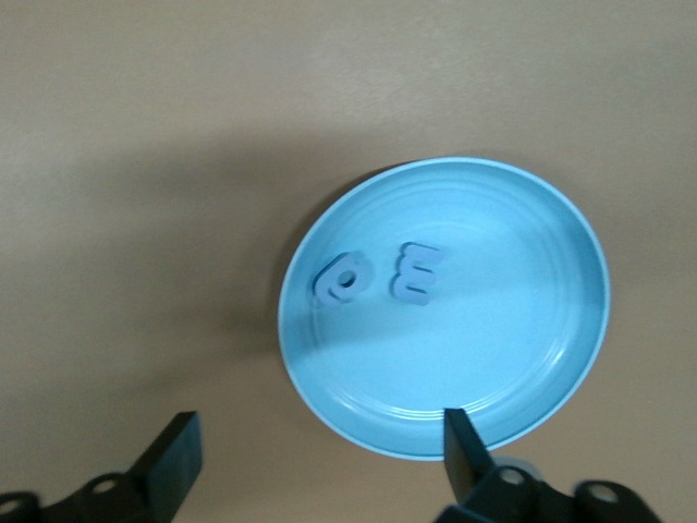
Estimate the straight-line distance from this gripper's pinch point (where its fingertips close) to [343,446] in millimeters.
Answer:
158

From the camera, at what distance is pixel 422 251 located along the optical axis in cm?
25.1

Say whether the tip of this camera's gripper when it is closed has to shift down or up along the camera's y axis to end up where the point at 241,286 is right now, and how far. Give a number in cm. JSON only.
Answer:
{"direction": "up", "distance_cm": 4.5}

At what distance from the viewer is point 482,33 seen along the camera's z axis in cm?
22.5

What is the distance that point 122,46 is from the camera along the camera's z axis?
0.22 metres

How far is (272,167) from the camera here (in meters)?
0.24

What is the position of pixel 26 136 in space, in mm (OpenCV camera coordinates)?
(-181, -71, 233)

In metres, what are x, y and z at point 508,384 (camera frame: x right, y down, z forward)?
(0.106, 0.081, 0.282)

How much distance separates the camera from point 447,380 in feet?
0.93

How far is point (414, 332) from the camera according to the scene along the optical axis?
0.27 meters

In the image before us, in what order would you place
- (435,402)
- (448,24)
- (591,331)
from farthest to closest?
(435,402) → (591,331) → (448,24)

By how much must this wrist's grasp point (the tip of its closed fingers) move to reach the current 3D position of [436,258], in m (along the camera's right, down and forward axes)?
(0.062, -0.062, 0.090)

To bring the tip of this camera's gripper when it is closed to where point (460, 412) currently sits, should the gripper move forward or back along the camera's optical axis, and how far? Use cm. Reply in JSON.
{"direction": "back", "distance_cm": 2.0}

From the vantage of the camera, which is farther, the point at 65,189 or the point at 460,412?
the point at 65,189

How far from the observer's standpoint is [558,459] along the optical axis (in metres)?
0.31

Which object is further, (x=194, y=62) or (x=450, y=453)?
(x=194, y=62)

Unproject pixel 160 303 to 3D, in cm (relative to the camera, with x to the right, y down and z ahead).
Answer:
(-12.0, 2.5, 26.6)

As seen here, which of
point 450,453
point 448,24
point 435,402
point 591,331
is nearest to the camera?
point 450,453

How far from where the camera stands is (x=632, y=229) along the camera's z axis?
26.0 cm

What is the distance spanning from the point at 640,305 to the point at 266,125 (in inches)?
10.43

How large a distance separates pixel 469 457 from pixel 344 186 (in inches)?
6.63

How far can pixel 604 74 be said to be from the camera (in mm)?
233

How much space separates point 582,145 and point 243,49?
0.653ft

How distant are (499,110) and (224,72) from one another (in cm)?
15.4

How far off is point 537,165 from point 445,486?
0.24 m

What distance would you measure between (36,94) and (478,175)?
0.806 ft
